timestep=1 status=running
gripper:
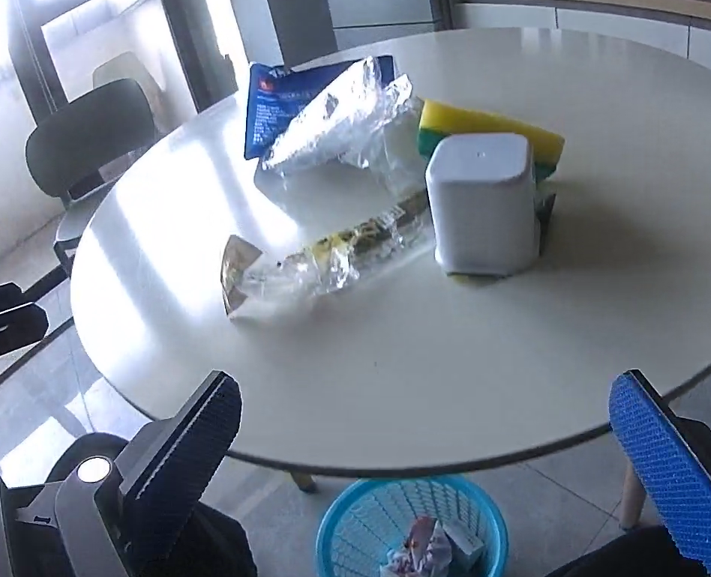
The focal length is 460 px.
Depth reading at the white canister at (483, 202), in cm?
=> approx. 21.8 cm
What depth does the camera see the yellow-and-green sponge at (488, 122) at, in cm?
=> approx. 25.6 cm
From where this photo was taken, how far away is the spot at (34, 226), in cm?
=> approx. 256.7 cm
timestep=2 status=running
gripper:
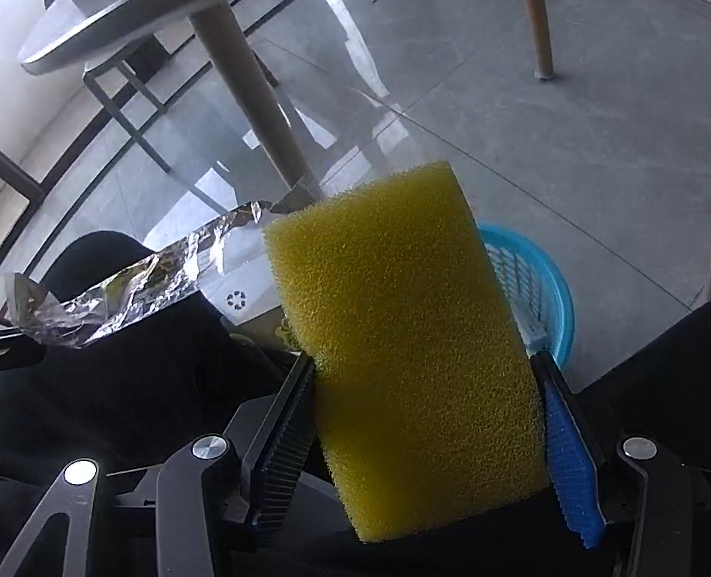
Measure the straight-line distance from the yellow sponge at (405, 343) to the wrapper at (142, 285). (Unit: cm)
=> approx. 17.8 cm
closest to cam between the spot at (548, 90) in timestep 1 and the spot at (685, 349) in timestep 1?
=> the spot at (685, 349) in timestep 1
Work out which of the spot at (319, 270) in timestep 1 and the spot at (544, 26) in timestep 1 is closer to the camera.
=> the spot at (319, 270) in timestep 1
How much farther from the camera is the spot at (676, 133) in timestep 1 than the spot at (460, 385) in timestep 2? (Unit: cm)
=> 21.3 cm
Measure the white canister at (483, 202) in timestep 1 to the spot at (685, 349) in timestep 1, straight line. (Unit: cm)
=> approx. 12.5 cm
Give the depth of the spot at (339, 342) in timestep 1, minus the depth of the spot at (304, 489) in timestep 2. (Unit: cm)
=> -7.5 cm
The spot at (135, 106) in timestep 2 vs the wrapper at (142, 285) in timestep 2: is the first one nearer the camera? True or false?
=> false
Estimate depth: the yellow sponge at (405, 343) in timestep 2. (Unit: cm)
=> approx. 10.6 cm
